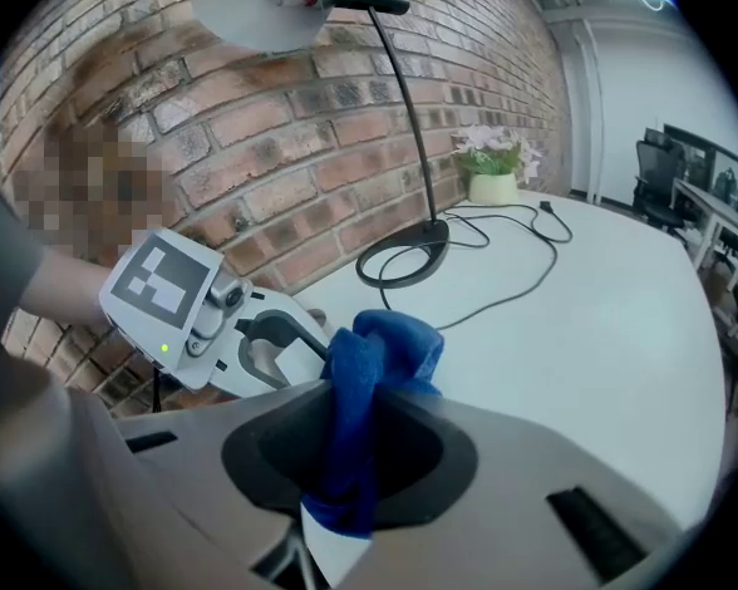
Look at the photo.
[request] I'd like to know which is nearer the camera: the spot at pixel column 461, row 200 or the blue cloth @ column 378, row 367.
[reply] blue cloth @ column 378, row 367
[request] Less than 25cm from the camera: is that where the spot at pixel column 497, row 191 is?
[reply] no
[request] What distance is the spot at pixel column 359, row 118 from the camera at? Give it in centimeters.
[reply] 24.9
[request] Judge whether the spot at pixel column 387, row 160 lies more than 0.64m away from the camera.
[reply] no
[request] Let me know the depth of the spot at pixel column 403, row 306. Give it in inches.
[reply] 9.5
